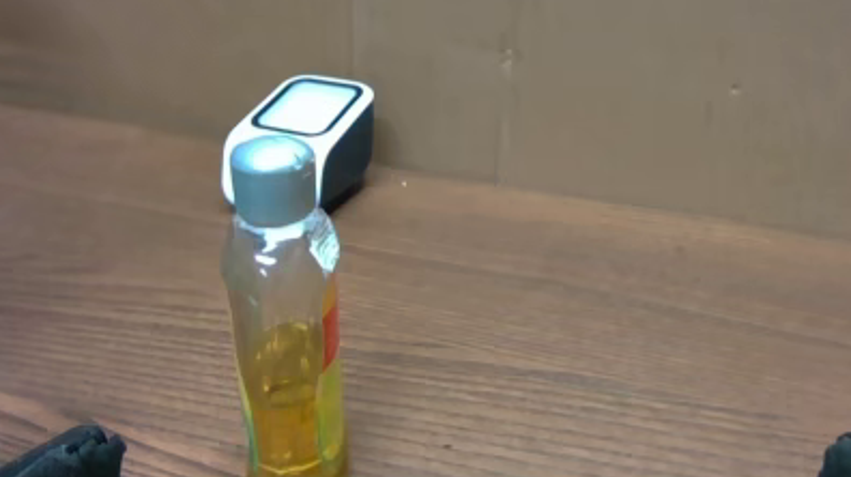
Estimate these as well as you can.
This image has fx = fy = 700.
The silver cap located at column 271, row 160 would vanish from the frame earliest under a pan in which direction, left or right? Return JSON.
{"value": "right"}
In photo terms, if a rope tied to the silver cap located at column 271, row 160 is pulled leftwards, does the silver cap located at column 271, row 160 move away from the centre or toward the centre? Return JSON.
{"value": "away from the centre"}
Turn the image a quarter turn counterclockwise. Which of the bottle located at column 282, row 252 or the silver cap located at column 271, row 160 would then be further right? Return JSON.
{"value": "the bottle"}
